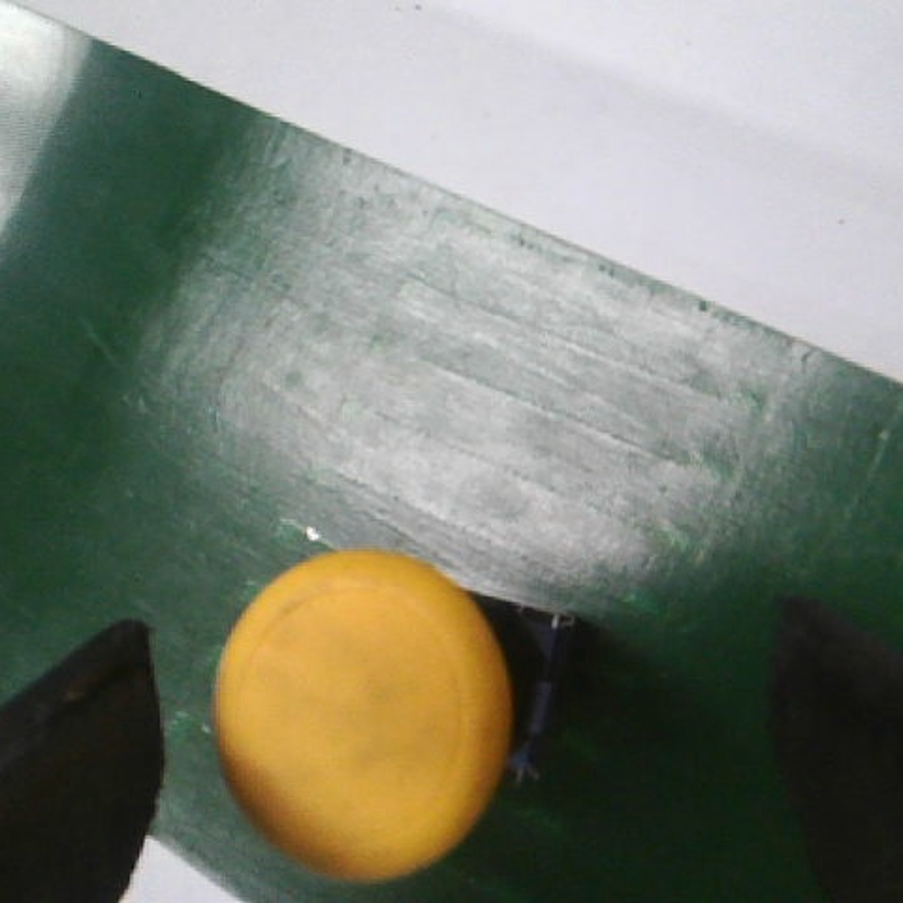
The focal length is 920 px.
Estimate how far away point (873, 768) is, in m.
0.09
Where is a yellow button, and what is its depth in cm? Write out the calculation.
Position in the image: (362, 697)
Endpoints: (217, 715), (510, 715)
Span in pixels = 510 − 217 = 293 px
Real span ≈ 3.4 cm
Depth = focal length × real span ÷ span in pixels = 920 × 3.4 ÷ 293 = 10.7 cm
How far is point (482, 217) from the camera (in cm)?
20.0
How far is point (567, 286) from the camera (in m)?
0.19
